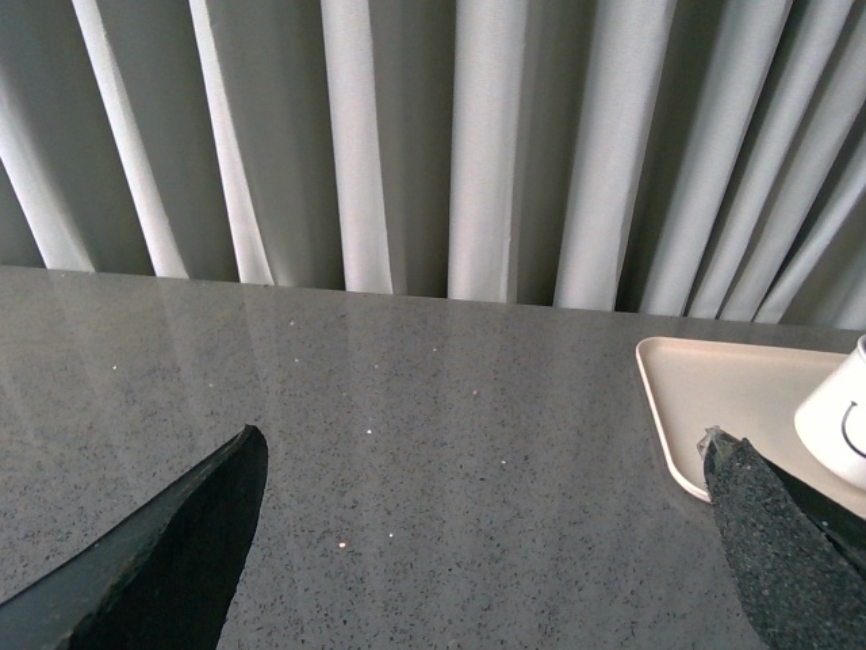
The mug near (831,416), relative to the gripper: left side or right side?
Right
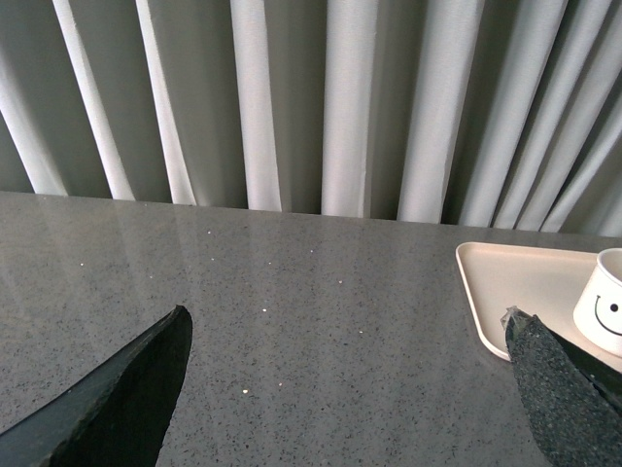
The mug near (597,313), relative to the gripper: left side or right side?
Right
